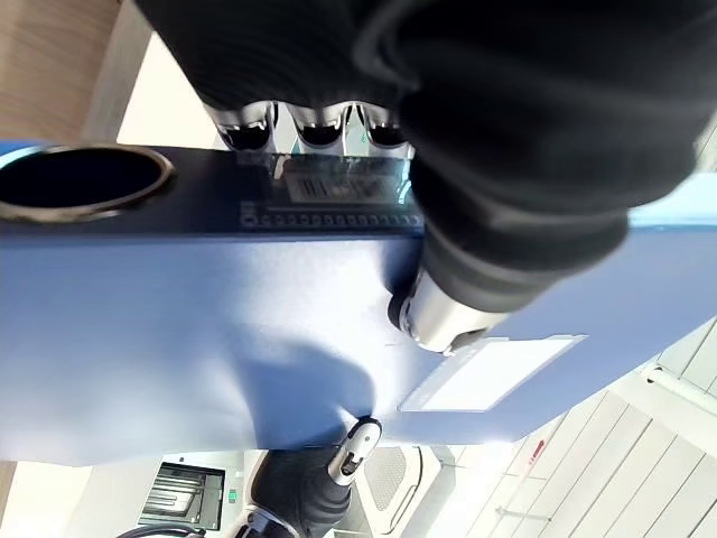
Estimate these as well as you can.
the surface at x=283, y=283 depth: 10 cm
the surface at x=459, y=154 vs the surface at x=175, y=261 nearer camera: the surface at x=459, y=154
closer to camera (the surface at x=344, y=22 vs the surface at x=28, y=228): the surface at x=344, y=22
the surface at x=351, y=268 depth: 10 cm
